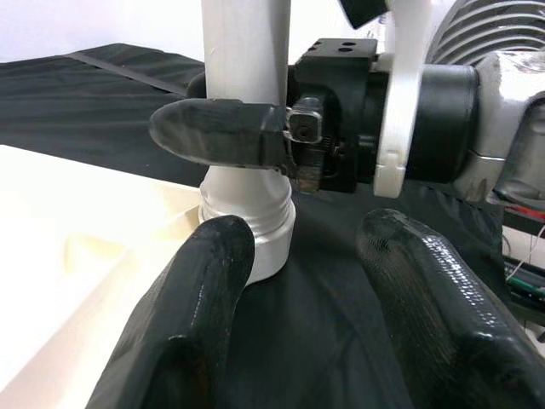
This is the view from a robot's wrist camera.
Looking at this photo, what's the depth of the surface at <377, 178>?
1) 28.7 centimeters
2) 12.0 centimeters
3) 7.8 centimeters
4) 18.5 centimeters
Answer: 2)
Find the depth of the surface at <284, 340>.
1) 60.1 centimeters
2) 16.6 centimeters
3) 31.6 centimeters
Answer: 2)
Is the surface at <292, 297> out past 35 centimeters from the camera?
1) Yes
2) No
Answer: 2)
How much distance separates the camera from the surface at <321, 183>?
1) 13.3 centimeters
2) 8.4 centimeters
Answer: 1)
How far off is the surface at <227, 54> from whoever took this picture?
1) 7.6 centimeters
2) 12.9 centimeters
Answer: 2)
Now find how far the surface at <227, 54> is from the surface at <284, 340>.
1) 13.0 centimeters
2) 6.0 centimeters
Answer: 1)
